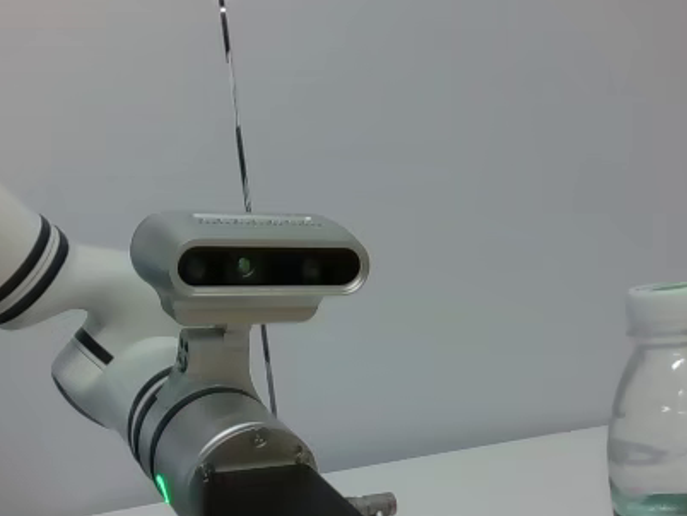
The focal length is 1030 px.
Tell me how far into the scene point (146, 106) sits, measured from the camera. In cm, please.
About 83.1 centimeters.
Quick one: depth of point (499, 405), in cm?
About 89.1 centimeters.
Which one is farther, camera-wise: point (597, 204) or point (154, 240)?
Point (597, 204).
